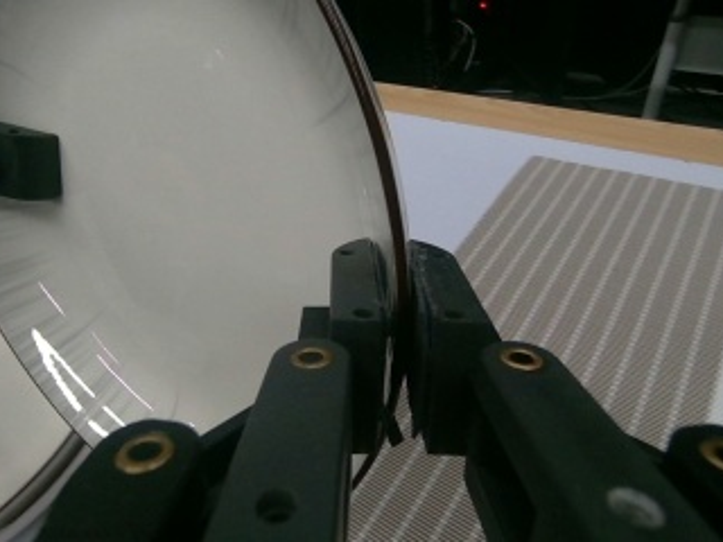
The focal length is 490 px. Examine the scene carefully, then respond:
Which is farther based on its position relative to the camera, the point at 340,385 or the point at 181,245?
the point at 181,245

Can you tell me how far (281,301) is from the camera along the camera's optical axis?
0.458ft

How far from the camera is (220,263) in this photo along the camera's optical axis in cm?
15.3

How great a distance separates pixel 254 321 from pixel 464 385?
0.088 metres

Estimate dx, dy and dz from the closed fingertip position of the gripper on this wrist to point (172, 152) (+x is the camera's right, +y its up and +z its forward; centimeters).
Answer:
(-6.4, 4.3, 3.7)

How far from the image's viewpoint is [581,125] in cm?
44.5

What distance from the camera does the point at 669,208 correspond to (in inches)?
12.75

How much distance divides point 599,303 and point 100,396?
0.249 metres

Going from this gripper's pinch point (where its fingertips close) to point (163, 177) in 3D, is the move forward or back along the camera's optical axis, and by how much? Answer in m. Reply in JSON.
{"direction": "forward", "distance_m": 0.044}

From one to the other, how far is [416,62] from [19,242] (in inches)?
67.29

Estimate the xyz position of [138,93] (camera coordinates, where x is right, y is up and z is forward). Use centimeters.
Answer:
(-6.6, 5.3, 14.4)

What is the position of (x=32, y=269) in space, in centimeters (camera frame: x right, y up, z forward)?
(-12.1, 0.0, 17.7)

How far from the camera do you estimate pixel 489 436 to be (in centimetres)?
7.1

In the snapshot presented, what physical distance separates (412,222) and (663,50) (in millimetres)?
1446

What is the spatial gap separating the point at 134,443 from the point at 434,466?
7.32 inches

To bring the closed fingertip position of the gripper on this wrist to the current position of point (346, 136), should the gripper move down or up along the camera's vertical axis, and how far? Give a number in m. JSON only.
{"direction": "up", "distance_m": 0.035}

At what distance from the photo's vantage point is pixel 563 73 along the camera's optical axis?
61.61 inches

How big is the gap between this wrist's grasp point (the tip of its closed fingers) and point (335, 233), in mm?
21

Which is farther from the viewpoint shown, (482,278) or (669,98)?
(669,98)

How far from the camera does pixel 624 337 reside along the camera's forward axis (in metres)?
0.255

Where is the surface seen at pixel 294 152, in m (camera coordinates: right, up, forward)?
(-0.016, 0.029, 0.118)

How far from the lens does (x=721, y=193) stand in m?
0.328

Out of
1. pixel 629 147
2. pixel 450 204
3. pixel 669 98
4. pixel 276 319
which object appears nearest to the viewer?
pixel 276 319

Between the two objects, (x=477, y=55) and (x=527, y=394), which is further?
(x=477, y=55)

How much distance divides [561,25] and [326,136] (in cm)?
167.5

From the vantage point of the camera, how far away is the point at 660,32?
146.7 cm

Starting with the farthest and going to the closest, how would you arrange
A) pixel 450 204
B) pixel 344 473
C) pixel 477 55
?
pixel 477 55, pixel 450 204, pixel 344 473
